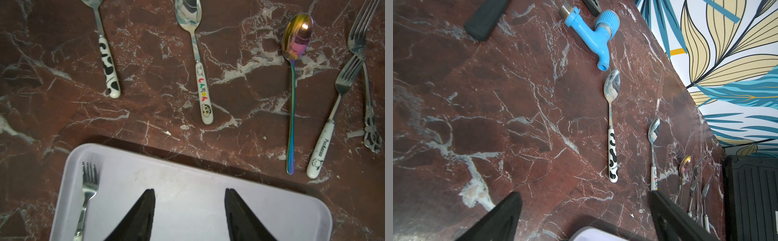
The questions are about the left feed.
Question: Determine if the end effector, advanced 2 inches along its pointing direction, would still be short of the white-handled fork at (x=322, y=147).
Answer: Yes

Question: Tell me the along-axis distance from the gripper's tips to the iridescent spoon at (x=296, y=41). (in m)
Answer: That'd be 0.150 metres.

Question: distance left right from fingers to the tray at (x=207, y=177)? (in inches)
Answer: Should be 1.0 inches to the right.

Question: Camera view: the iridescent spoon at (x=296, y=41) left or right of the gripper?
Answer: I'm going with right.

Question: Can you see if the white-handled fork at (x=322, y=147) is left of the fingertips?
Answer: No

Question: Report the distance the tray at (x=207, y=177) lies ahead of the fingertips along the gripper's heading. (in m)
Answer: Around 0.080 metres to go.

